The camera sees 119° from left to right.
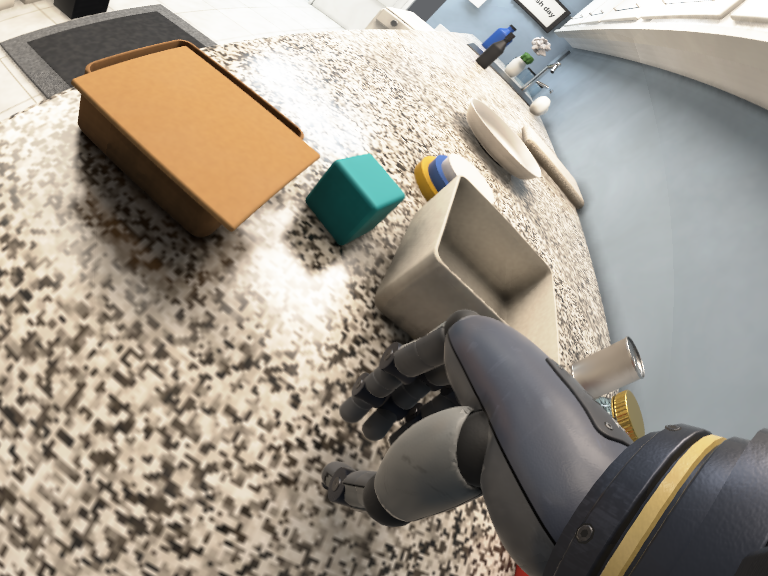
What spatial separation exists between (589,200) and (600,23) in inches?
61.19

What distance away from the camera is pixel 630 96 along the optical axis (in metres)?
1.249

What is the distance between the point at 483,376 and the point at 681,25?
1.298m

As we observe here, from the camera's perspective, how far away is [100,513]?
4.15 inches

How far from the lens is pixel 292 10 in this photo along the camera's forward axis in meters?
2.972

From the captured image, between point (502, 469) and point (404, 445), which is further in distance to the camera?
point (404, 445)

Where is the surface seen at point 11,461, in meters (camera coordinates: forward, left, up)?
(0.087, 0.161, -0.075)

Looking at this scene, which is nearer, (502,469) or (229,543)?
(502,469)

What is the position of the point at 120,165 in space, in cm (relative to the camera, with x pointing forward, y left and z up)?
(18.4, 16.8, 7.8)

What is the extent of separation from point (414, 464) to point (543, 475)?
0.129 ft

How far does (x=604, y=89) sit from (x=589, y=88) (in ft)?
0.786

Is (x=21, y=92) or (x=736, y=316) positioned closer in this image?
(x=736, y=316)

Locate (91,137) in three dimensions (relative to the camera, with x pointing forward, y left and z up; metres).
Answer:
(0.176, 0.194, 0.100)

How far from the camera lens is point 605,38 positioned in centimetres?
145.3

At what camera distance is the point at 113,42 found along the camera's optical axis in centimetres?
130.0

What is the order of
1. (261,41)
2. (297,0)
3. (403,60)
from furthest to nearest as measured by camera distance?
(297,0) > (403,60) > (261,41)

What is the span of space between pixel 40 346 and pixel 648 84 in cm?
193.3

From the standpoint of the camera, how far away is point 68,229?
0.499 ft

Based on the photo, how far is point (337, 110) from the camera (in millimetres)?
399

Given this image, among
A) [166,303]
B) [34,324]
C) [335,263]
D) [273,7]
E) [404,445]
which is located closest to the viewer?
[404,445]

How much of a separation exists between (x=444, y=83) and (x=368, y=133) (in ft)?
1.810

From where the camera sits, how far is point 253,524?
148 mm

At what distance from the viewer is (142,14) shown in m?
1.537
